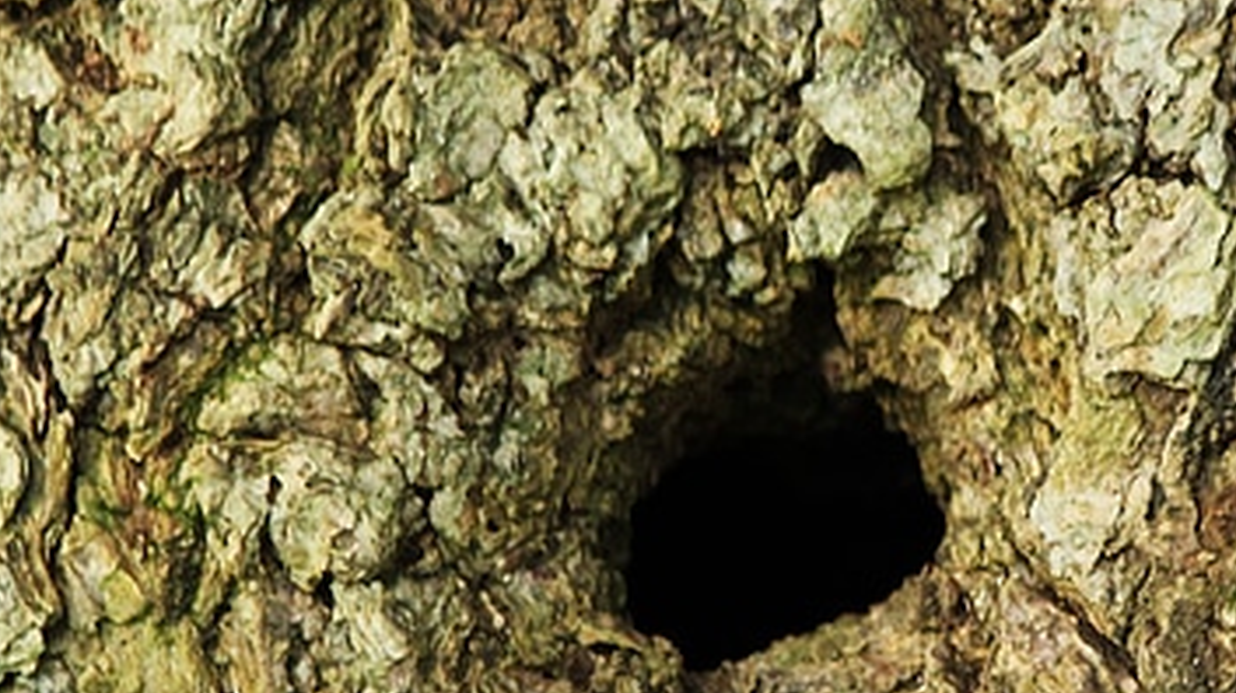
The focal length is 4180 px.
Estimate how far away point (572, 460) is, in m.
0.532
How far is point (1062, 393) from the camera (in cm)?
52.5
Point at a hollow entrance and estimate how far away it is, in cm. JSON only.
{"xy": [779, 523], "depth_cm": 62.6}
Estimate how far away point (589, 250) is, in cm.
52.3
